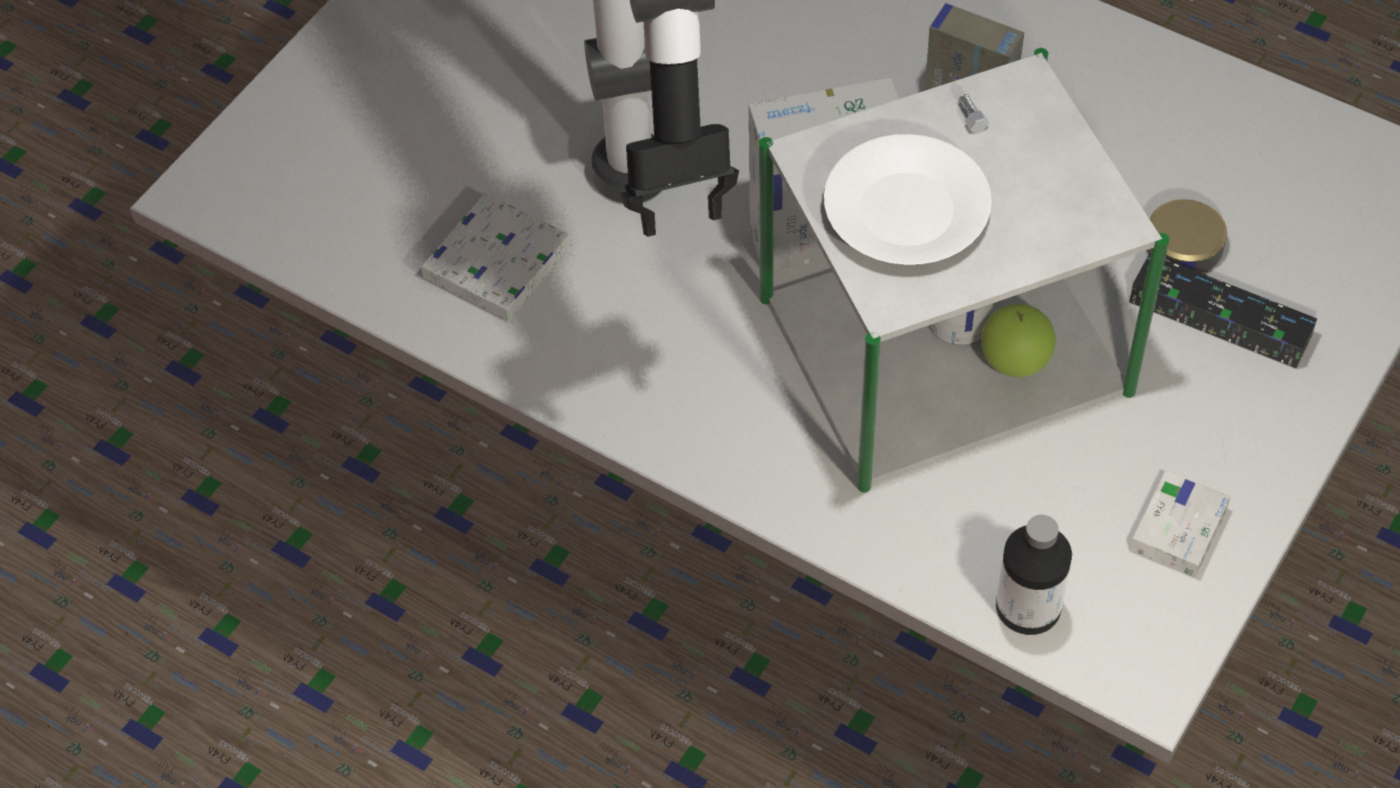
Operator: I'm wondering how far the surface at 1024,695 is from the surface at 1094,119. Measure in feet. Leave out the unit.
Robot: 2.6
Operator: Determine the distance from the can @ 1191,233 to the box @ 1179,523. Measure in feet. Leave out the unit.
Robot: 1.2
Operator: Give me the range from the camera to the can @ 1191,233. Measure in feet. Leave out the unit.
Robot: 8.5
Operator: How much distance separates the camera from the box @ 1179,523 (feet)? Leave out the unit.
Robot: 7.9
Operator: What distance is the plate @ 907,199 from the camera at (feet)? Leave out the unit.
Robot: 7.6
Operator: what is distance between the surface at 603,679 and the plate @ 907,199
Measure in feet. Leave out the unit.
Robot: 3.4
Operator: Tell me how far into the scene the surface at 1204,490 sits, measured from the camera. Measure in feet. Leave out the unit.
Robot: 7.9
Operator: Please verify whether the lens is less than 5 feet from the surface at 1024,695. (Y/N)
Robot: N.
